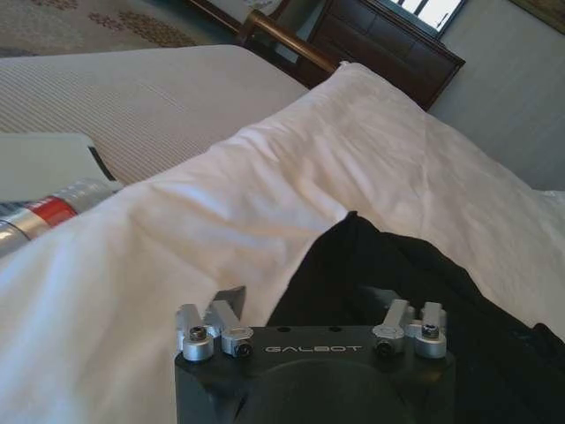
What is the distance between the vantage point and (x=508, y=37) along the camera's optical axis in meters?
2.79

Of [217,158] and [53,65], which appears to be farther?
[53,65]

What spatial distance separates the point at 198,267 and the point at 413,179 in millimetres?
480

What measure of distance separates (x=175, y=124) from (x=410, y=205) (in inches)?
19.84

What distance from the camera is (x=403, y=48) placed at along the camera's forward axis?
2.64m

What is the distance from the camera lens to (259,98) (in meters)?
1.11

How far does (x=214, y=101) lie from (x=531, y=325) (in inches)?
32.30

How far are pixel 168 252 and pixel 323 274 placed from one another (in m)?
0.14

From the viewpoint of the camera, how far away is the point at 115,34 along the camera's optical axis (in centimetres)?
205.6

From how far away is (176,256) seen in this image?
0.25m

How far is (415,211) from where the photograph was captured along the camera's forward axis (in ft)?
1.71

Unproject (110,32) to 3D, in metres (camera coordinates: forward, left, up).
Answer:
(2.042, 1.020, 1.080)

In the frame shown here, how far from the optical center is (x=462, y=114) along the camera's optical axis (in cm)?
312.1

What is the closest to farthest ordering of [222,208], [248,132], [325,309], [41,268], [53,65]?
[41,268], [325,309], [222,208], [248,132], [53,65]

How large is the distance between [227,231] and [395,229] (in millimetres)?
256

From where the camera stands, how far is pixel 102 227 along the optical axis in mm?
245

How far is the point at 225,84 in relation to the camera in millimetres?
1055

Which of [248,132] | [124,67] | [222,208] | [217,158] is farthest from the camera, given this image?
[124,67]

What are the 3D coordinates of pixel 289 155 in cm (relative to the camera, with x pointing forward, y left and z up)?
(47.5, -0.7, 8.2)

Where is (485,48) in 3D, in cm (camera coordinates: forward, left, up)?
(286.3, -166.8, 138.3)

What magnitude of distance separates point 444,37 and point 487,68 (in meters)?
0.45

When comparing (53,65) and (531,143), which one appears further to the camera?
(531,143)
